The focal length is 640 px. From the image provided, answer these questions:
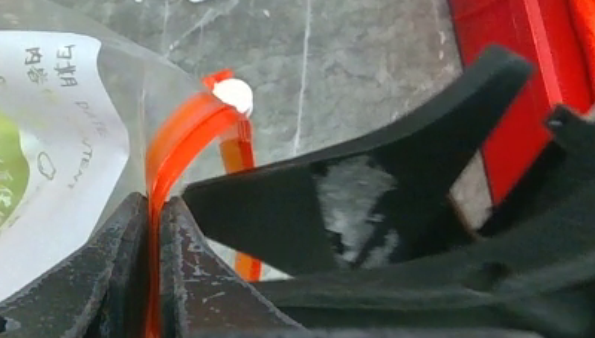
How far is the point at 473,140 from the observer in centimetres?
21.2

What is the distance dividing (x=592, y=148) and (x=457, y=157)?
4.3 centimetres

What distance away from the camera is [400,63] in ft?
1.64

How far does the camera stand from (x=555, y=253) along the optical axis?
5.29 inches

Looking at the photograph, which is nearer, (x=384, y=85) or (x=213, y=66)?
(x=213, y=66)

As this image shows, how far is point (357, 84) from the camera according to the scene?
0.47 meters

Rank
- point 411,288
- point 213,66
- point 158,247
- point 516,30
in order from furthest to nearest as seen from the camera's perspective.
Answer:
point 516,30, point 213,66, point 411,288, point 158,247

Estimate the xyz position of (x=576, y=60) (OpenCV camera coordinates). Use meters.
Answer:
(0.242, -0.097, 0.613)

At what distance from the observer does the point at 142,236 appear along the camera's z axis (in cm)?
11.6

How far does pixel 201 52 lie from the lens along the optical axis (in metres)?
0.40

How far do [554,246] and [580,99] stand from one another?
51.3 cm

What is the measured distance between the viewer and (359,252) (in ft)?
0.74

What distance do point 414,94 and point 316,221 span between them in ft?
0.99

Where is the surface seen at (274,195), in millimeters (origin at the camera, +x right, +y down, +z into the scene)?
(-8, 9, 214)

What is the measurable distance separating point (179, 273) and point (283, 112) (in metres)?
0.34

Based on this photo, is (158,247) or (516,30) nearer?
(158,247)

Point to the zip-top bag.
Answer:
(43, 113)

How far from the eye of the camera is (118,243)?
0.11 meters
